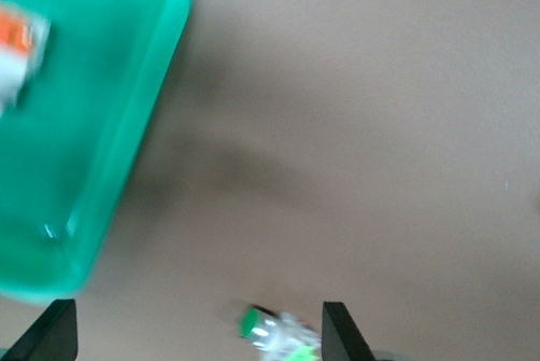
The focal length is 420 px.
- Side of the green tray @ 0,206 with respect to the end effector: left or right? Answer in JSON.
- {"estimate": "left"}
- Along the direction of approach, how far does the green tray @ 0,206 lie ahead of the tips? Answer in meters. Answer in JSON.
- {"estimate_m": 0.142}
